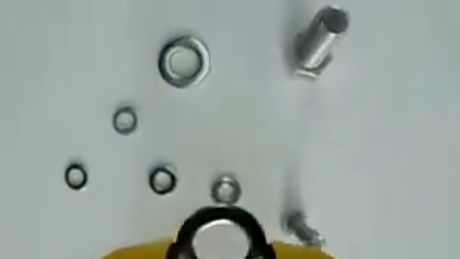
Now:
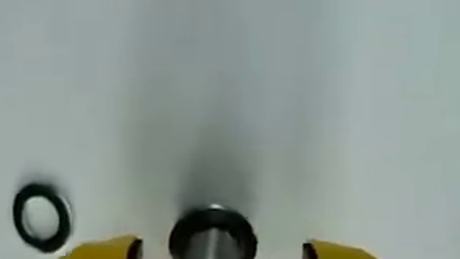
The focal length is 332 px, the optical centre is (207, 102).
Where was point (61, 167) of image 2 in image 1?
[213, 24]
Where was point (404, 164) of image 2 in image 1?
[407, 14]
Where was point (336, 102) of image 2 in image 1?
out of view
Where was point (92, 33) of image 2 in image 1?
out of view
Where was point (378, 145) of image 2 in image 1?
[390, 4]
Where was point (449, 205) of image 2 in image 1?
[441, 40]
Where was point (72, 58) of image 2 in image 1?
out of view
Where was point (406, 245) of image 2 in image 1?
[421, 61]
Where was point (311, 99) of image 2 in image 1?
out of view
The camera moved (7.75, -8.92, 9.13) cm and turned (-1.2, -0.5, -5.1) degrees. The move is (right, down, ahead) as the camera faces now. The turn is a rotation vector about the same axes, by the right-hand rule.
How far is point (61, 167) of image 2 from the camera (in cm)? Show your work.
Match in image 1: (213, 24)
Lens distortion: too large to triangulate
Depth ~ 13.9 cm
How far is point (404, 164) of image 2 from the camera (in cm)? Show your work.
Match in image 1: (407, 14)
Lens distortion: too large to triangulate
Depth ~ 13.2 cm
